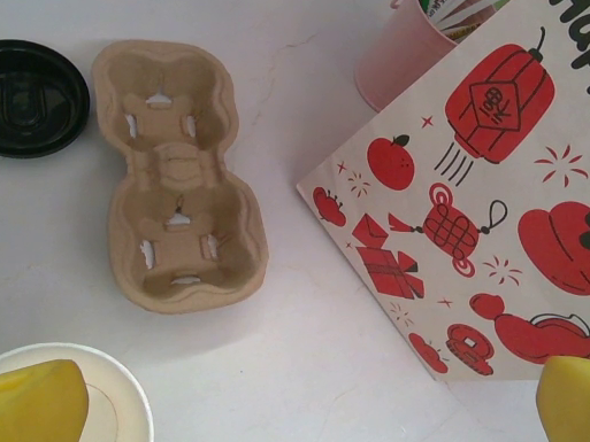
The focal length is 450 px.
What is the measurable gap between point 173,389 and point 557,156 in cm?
27.4

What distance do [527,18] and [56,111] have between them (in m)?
0.32

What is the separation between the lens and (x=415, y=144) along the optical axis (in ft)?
0.90

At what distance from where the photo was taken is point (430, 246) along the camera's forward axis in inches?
11.95

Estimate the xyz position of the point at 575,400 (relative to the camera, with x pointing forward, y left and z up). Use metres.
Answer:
(0.081, -0.051, -0.033)

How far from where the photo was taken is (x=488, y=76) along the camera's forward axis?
21.8 cm

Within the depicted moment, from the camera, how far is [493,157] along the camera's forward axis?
235mm

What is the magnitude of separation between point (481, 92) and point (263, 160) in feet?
0.71

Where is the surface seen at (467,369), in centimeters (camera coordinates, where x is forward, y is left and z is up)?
(34.9, -13.4, -11.5)

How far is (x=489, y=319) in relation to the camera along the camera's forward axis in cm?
30.1

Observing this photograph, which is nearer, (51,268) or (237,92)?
(51,268)

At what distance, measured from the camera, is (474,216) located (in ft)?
0.86

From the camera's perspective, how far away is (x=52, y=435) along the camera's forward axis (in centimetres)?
8.5

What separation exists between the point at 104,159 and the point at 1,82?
0.09m

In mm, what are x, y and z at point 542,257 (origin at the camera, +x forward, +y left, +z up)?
(243, -135, -20)

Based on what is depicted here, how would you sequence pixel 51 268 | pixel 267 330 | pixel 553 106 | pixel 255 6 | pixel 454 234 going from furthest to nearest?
pixel 255 6 > pixel 267 330 > pixel 51 268 > pixel 454 234 > pixel 553 106

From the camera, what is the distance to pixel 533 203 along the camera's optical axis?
23.0cm

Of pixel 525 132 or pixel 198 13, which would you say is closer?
pixel 525 132

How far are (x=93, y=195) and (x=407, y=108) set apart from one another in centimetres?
23.4

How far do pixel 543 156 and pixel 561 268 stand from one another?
0.212ft

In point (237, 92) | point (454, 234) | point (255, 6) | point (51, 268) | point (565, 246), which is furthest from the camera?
point (255, 6)

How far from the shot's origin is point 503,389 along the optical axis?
408 millimetres

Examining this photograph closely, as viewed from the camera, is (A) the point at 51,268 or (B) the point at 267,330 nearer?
(A) the point at 51,268
